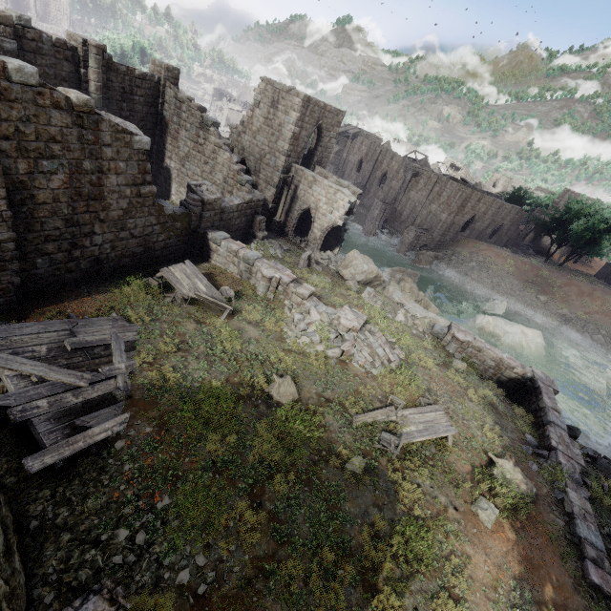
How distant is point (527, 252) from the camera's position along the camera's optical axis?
53156mm

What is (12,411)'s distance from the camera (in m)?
6.74

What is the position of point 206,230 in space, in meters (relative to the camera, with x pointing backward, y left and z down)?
(-16.70, 5.40, -4.10)

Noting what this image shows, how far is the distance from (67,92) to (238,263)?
9.09 meters

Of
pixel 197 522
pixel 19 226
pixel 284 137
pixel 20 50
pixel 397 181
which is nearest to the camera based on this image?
pixel 197 522

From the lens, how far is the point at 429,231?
144 feet

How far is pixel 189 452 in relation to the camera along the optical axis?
811 cm

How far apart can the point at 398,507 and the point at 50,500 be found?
837cm

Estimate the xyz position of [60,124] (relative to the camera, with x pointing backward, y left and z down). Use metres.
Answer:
(-9.18, 7.36, -5.44)

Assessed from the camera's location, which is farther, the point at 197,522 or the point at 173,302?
the point at 173,302

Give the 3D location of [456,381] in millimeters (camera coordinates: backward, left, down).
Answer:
(-14531, -7198, 3610)

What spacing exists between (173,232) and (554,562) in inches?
736

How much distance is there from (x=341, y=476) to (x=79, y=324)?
30.5ft

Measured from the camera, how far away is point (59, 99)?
29.0ft

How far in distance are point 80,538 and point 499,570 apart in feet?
32.6

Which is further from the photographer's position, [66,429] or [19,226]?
[19,226]

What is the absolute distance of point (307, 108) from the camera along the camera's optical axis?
21859 millimetres

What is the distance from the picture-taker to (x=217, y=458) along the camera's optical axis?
26.5ft

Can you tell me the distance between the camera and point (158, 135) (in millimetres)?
21781

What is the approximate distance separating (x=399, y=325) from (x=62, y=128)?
1643 cm

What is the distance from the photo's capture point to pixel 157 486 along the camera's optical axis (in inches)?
284

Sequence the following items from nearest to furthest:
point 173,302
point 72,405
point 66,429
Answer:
point 66,429, point 72,405, point 173,302

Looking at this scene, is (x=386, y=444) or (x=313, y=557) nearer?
(x=313, y=557)
